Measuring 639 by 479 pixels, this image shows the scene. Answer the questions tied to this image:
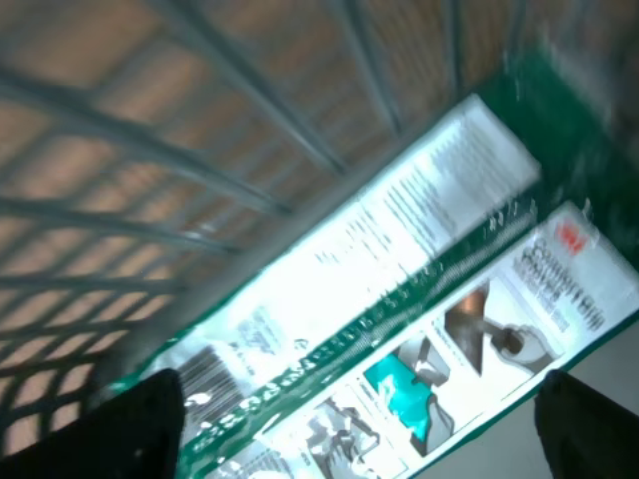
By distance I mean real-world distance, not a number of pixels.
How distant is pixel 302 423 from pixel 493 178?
0.525ft

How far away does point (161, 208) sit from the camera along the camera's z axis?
16.4 centimetres

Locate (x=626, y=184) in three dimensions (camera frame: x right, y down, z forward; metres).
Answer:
(0.149, -0.027, 0.196)

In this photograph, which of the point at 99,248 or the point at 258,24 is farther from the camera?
the point at 99,248

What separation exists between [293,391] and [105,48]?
0.183 m

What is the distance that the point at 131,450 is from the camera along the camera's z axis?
78mm

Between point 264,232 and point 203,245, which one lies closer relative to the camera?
point 203,245

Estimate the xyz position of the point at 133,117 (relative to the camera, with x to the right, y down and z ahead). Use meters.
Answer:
(-0.049, -0.032, 0.119)

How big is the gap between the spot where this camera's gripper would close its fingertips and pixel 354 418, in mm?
139

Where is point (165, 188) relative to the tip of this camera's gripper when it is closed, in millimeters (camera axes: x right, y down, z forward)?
(-61, -51, 59)

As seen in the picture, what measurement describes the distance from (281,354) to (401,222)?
0.310 feet

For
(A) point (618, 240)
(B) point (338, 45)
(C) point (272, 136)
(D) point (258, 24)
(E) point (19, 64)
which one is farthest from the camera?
(A) point (618, 240)

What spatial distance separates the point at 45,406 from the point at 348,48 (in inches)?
9.44

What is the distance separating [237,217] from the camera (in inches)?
8.02

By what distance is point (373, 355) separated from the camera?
0.720ft

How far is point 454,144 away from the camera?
216mm

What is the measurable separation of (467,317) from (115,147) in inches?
6.58

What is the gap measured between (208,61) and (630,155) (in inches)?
7.80

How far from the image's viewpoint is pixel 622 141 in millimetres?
198

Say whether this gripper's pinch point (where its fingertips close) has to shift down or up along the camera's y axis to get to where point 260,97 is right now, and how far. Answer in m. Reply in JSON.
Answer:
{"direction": "up", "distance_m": 0.079}

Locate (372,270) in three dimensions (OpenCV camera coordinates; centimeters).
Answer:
(2.8, 1.6, 22.3)

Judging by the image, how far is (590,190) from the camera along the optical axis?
0.199 meters

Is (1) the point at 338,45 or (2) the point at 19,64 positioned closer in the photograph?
(2) the point at 19,64

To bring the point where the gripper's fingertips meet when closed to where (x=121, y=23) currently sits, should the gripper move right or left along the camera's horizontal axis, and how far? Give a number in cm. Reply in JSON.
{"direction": "left", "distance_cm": 4.9}

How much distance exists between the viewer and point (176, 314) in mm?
253

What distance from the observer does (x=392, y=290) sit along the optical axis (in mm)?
219

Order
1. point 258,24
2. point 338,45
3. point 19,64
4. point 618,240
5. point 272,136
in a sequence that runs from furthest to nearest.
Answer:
point 618,240
point 272,136
point 338,45
point 258,24
point 19,64
